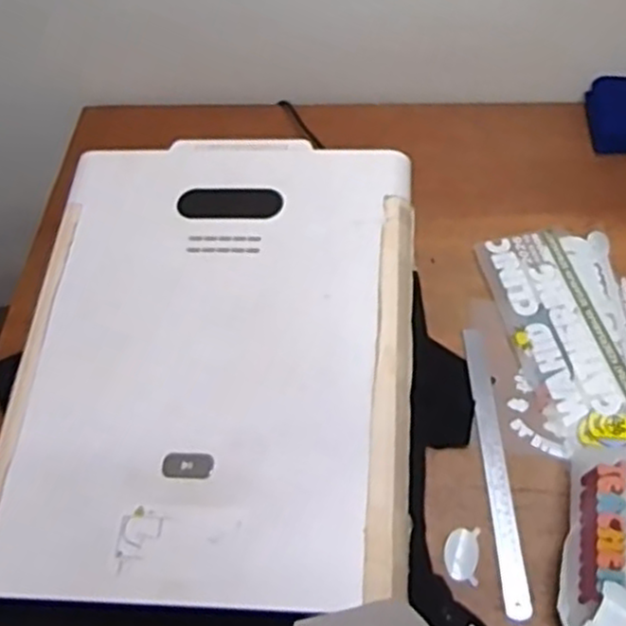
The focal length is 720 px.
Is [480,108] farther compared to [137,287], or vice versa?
[480,108]

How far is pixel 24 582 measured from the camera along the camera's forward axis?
67.6cm

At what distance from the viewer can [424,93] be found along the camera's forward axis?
3.690ft

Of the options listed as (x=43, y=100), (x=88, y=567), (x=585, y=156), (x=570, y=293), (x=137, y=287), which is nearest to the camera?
(x=88, y=567)

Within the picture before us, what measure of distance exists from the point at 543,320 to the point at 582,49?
433 mm

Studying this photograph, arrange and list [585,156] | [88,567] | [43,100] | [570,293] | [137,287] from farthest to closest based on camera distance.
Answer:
[43,100]
[585,156]
[570,293]
[137,287]
[88,567]

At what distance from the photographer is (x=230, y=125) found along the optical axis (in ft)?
3.90

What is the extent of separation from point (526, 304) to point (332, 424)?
360 millimetres

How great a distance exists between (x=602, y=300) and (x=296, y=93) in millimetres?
596

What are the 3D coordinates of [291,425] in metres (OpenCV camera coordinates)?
(-0.020, 0.108, 0.704)

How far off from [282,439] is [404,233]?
278mm

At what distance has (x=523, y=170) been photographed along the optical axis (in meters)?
1.03

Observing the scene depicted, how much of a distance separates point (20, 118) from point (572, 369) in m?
1.47

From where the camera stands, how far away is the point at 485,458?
84.0 centimetres

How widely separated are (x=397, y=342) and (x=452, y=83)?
549 mm

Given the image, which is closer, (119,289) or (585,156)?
(119,289)

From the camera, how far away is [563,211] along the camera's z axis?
3.248 feet

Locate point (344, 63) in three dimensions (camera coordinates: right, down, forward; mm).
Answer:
(50, -395, 1127)

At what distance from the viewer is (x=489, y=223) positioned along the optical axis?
3.244ft

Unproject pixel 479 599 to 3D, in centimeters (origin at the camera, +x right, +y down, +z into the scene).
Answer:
(17.6, 30.1, 77.2)

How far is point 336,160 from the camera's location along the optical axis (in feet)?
2.80

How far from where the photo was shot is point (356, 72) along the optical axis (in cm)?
113.2

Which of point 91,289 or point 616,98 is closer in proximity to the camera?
point 91,289
